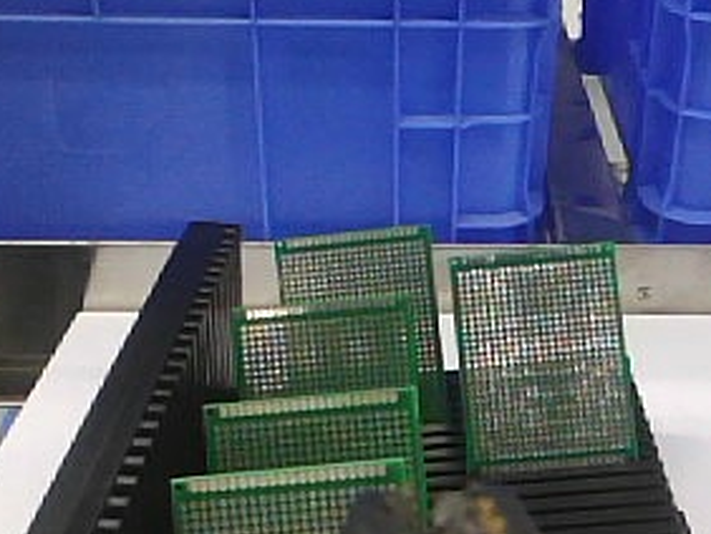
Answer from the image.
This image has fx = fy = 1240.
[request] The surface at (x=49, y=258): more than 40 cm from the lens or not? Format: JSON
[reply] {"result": true}
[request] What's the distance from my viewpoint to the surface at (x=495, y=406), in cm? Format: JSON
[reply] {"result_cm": 41.9}
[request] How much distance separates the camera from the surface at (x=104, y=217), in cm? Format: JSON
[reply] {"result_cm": 59.2}
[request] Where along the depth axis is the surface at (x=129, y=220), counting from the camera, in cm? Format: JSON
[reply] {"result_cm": 59.2}
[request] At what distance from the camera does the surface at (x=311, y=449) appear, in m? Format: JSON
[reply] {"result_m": 0.342}
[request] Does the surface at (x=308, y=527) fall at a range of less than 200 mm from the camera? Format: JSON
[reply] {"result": false}
